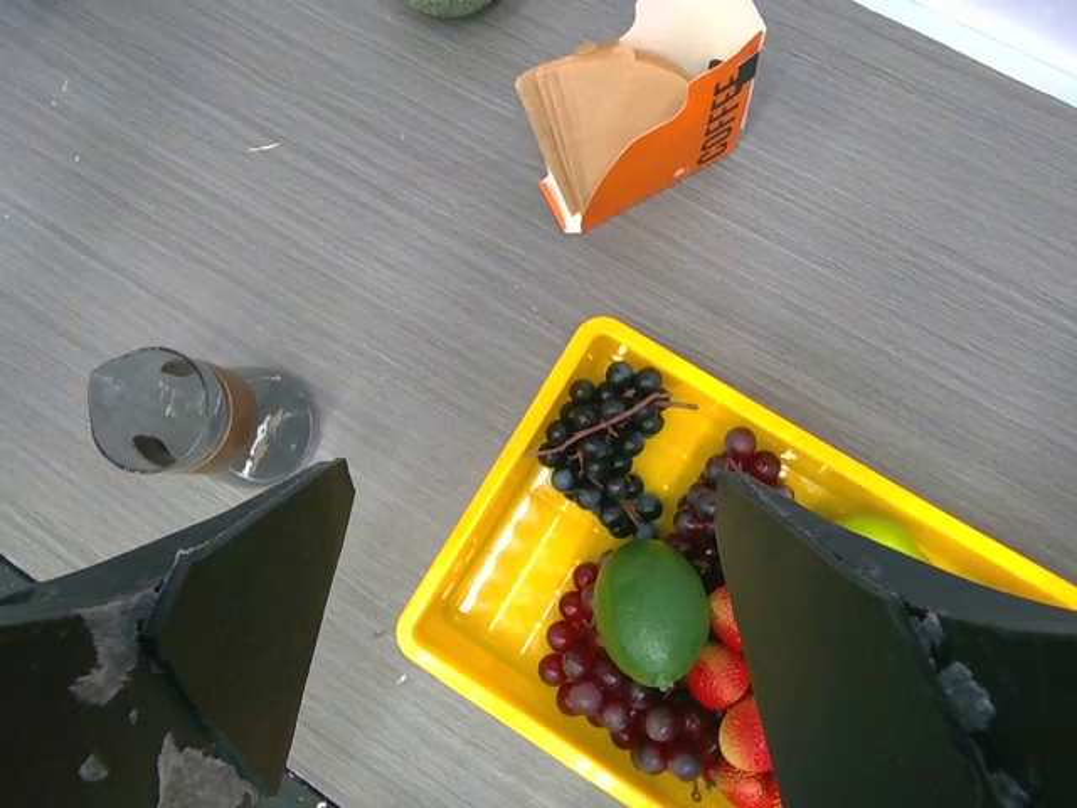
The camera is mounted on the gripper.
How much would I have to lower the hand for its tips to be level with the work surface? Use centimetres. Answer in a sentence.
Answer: The drop is 32 cm.
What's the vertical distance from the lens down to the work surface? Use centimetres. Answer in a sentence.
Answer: The camera is at 47 cm.
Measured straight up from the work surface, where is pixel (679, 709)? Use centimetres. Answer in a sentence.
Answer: Its height is 6 cm.
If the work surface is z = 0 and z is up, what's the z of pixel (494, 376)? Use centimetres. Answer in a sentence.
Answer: It's 0 cm up.
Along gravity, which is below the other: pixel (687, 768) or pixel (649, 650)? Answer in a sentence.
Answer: It's pixel (687, 768).
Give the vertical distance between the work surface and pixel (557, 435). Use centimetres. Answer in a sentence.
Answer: Its height is 5 cm.
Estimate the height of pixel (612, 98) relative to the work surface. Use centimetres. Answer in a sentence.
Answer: It's 7 cm up.
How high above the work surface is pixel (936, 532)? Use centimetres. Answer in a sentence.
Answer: Its height is 6 cm.
